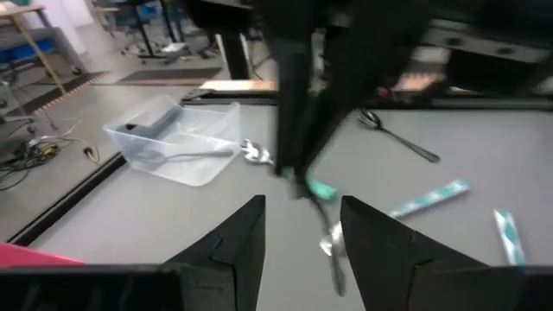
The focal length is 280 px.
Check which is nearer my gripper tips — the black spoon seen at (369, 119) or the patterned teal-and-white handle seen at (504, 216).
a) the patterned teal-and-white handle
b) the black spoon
a
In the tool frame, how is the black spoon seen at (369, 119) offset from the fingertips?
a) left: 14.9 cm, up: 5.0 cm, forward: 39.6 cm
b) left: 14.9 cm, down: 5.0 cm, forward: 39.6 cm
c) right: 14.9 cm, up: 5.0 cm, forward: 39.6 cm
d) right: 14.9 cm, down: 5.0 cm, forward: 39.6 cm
d
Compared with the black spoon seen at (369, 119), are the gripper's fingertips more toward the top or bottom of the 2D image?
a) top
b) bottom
b
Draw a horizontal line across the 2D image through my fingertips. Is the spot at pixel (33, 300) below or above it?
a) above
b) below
b
